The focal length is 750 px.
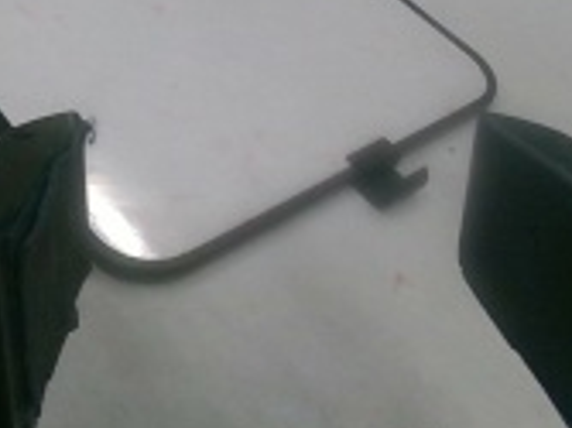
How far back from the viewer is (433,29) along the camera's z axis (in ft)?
0.888

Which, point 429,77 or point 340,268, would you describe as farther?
point 429,77

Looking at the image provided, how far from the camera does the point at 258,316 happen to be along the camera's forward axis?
0.594ft

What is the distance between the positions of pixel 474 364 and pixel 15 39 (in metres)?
0.154

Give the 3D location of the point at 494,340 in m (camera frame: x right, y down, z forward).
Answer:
(0.052, 0.032, 0.198)

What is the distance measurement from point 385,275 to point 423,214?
0.027m

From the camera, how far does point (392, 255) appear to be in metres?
0.205

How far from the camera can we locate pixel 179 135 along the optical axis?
20.5 cm

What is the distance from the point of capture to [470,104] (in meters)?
0.248

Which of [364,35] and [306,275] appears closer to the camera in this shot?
[306,275]

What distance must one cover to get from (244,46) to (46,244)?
166mm

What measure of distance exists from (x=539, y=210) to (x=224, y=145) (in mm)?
126

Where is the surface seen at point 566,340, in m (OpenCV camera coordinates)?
(0.031, 0.014, 0.088)

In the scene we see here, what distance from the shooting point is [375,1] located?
271 mm

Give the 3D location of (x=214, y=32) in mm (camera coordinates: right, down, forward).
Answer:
(-23, -59, 236)

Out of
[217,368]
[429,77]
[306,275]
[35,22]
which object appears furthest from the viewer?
[429,77]

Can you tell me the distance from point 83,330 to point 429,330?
0.085 meters

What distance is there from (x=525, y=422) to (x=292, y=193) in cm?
7.9

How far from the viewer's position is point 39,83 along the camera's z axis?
0.662 feet

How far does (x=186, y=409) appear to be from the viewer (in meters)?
0.163

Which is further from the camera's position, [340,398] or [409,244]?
[409,244]

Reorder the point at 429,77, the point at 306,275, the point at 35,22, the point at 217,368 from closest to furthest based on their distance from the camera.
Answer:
the point at 217,368 → the point at 306,275 → the point at 35,22 → the point at 429,77

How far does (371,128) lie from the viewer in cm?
22.8
